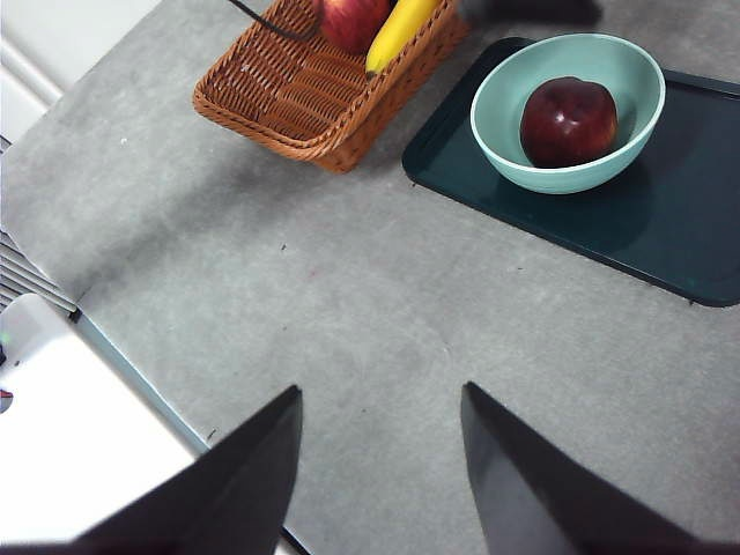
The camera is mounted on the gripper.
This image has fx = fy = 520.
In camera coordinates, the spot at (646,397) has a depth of 29.6 cm.
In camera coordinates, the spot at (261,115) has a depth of 52.7 cm.
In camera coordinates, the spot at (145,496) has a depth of 7.7 cm.
